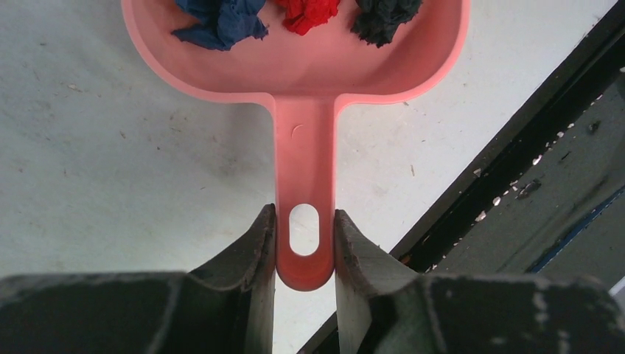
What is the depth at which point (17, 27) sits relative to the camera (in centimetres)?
13.9

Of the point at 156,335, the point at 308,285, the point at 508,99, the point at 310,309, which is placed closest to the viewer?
the point at 156,335

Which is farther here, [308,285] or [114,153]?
[114,153]

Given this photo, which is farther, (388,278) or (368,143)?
(368,143)

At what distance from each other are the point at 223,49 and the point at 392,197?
11.9 cm

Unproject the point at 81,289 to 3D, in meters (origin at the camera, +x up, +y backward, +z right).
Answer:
(-0.012, -0.032, -0.024)

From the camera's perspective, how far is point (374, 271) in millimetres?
80

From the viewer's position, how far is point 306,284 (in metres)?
0.132

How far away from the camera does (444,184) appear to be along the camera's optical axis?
0.614 ft

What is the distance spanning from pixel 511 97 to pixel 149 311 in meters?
0.203

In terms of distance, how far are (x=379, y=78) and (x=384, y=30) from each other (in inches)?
0.85

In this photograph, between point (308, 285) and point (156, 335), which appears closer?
point (156, 335)

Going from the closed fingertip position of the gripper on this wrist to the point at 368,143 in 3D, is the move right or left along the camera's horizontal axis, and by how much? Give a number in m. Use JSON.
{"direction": "right", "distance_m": 0.032}

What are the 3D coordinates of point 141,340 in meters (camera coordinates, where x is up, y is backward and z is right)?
(-0.015, -0.030, -0.016)

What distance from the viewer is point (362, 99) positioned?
0.416 feet

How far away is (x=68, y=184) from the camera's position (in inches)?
6.32

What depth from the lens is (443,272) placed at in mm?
202

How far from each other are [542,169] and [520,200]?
0.073 ft

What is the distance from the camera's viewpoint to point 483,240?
199 millimetres

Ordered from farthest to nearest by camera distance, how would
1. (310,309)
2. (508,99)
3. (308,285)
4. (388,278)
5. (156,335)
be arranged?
(310,309)
(508,99)
(308,285)
(388,278)
(156,335)

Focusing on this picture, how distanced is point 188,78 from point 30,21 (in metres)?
0.077

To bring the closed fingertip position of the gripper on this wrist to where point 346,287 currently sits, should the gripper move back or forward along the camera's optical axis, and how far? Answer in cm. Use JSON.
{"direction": "back", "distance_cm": 6.0}

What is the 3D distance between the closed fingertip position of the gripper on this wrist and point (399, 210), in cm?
6.6

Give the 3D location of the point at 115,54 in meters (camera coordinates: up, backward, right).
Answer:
(0.058, -0.147, -0.093)

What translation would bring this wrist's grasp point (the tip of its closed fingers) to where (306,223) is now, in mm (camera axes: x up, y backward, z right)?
(-9, -34, -3)

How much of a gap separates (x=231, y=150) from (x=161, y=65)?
0.055 meters

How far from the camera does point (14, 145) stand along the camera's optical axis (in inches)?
5.99
